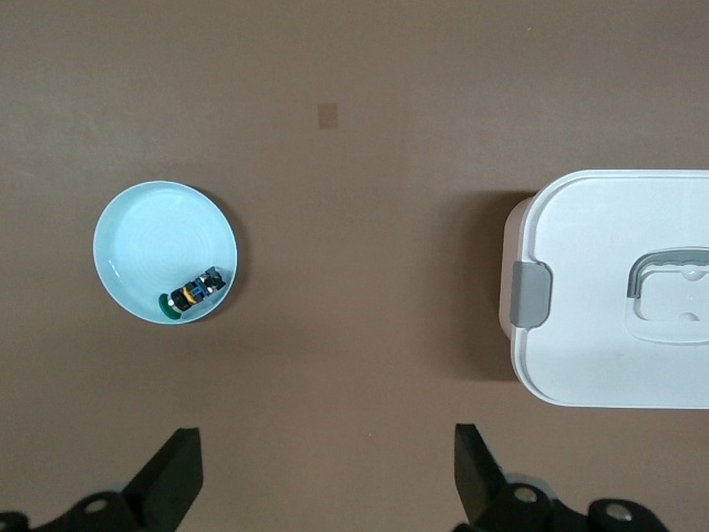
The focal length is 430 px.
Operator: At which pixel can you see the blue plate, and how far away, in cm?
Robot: (164, 267), 56.8 centimeters
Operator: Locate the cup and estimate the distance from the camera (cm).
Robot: I can't spot any cup.
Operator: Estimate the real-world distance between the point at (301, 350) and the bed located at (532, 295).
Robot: I can't find the bed in this picture.
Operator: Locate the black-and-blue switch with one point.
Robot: (194, 294)
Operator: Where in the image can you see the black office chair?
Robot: I can't see the black office chair here.
